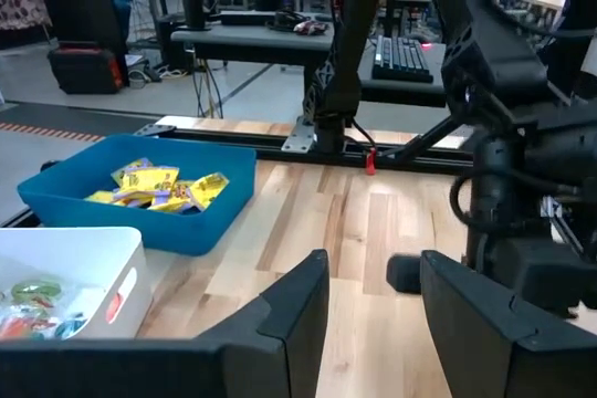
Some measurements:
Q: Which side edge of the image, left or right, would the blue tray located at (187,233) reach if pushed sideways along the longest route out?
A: Right
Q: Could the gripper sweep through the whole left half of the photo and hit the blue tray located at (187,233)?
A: Yes
